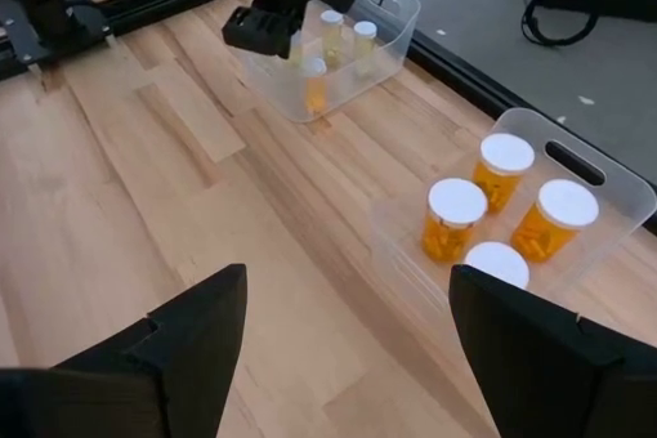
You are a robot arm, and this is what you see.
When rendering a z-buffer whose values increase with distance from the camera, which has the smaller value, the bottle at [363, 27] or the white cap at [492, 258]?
The white cap
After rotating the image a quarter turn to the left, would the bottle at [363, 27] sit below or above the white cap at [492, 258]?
Below
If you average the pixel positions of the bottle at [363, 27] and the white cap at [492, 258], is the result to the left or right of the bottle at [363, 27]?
Right
